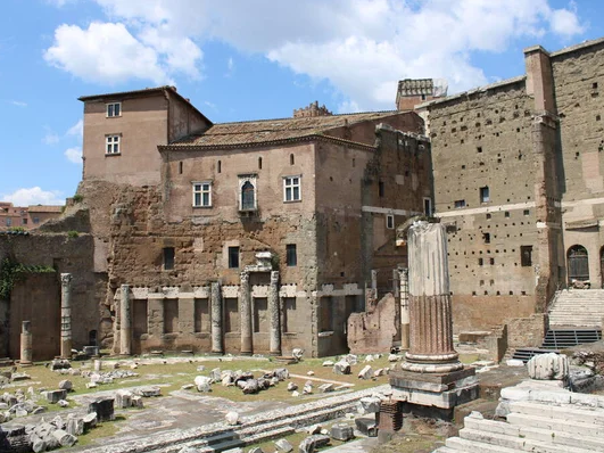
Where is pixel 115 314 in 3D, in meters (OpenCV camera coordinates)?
(-9.19, 4.34, 29.63)

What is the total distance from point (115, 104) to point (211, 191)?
7.06 metres

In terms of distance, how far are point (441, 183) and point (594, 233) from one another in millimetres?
8301

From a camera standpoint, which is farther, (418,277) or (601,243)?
(601,243)

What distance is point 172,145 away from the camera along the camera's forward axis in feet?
99.3

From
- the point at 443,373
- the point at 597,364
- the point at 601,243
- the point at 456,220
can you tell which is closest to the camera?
the point at 443,373

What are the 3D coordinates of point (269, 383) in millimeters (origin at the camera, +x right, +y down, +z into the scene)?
(-1045, 4954, 19075)

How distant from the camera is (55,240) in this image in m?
29.3

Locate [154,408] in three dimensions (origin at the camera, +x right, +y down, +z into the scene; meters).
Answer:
(-4.07, 4.99, 16.57)

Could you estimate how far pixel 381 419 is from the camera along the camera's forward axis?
35.8 feet

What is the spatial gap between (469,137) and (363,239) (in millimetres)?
8079

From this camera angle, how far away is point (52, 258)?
95.7ft

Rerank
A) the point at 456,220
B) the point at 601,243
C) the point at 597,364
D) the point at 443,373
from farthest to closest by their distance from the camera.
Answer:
1. the point at 456,220
2. the point at 601,243
3. the point at 597,364
4. the point at 443,373

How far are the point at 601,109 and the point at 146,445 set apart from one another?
24.7 metres

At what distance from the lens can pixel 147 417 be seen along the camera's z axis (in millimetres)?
15387

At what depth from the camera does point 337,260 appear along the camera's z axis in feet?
93.5

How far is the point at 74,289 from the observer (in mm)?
29453

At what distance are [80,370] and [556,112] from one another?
24575mm

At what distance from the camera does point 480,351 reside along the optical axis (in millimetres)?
24646

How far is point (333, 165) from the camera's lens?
28.8 meters

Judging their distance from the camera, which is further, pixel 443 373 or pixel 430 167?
pixel 430 167

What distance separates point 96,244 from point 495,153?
2062cm

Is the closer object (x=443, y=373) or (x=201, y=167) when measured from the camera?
(x=443, y=373)
